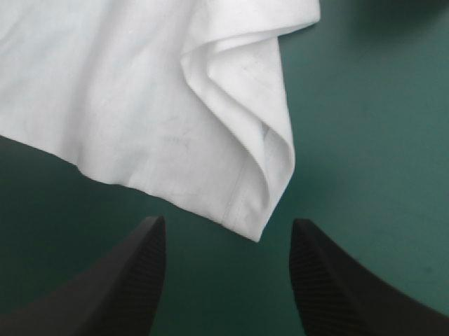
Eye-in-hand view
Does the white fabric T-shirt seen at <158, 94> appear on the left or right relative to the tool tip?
Left.
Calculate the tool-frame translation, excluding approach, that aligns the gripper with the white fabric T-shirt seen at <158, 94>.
Left 3.5 cm; up 3.8 cm.
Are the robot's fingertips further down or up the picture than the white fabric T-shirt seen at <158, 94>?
Down.
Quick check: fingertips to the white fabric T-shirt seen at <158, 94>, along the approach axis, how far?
About 7.0 cm.
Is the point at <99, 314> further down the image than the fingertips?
Yes.
